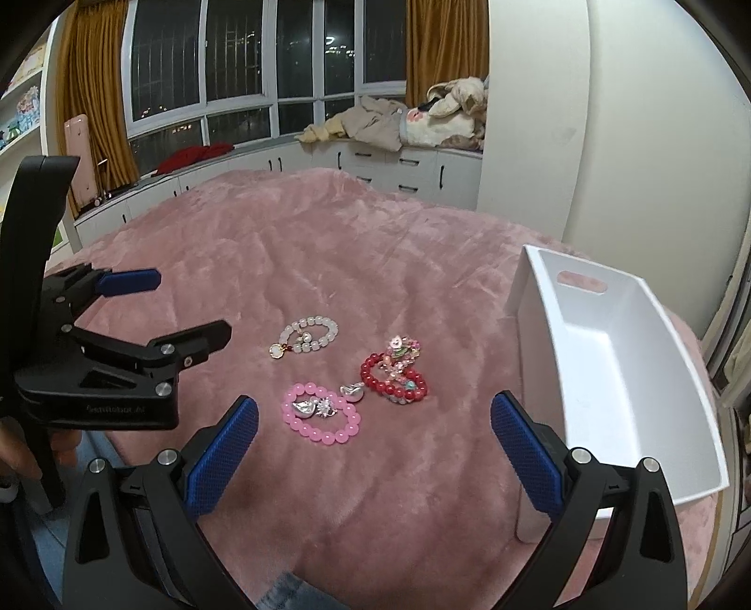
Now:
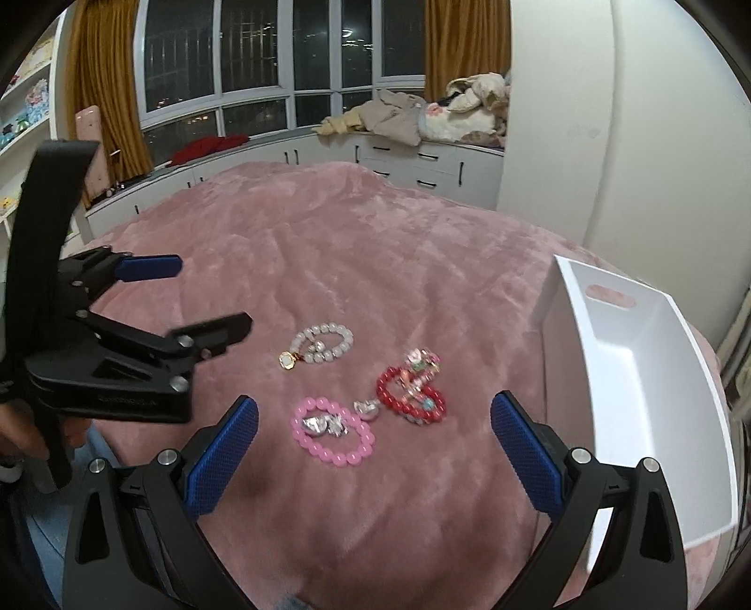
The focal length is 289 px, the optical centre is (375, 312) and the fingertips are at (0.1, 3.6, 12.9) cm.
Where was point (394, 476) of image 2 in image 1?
[380, 451]
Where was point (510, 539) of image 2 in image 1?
[495, 507]
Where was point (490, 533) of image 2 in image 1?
[475, 502]
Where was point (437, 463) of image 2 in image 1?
[420, 438]
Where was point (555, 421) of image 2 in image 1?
[531, 398]
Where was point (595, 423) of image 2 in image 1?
[564, 399]
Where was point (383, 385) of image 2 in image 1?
[367, 370]
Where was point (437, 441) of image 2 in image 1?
[419, 418]
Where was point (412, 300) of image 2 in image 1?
[392, 293]
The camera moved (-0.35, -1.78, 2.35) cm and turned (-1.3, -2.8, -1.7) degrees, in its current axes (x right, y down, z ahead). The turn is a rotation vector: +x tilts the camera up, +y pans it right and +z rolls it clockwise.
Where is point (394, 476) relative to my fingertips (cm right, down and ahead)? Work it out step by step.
Same point in image 1: (380, 451)
Lens distortion: too large to triangulate
Depth ≈ 20.4 cm
Right of the camera ≈ 1.5 cm
Down from the camera ≈ 13.1 cm
From the fingertips = (right, down, depth) − fingertips = (1.5, 13.1, 20.4) − (0.1, 3.6, 12.9) = (1.4, 9.5, 7.5) cm
Would closing now pinch that exact spot? no
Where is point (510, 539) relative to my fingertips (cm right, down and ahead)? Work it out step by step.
Same point in image 1: (495, 507)
Lens distortion: too large to triangulate
Depth ≈ 14.6 cm
Right of the camera ≈ 10.0 cm
Down from the camera ≈ 16.9 cm
From the fingertips = (right, down, depth) − fingertips = (10.0, 16.9, 14.6) − (0.1, 3.6, 12.9) = (9.9, 13.3, 1.7) cm
Would closing now pinch that exact spot? no
